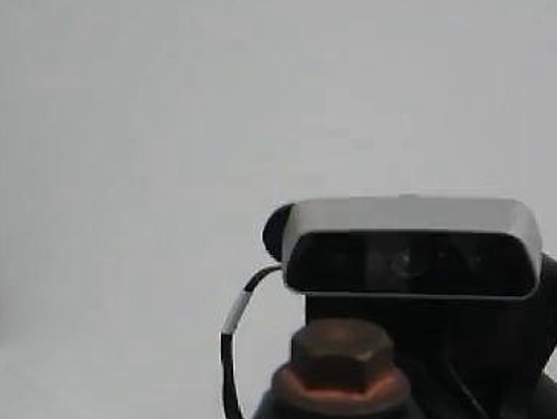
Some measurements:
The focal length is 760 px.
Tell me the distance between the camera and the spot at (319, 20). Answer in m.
0.650
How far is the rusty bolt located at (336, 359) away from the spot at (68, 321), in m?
0.738
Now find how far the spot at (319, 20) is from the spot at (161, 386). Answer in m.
0.398
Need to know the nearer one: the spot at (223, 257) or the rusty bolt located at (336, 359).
rusty bolt located at (336, 359)
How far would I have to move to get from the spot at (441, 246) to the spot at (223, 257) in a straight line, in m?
0.536
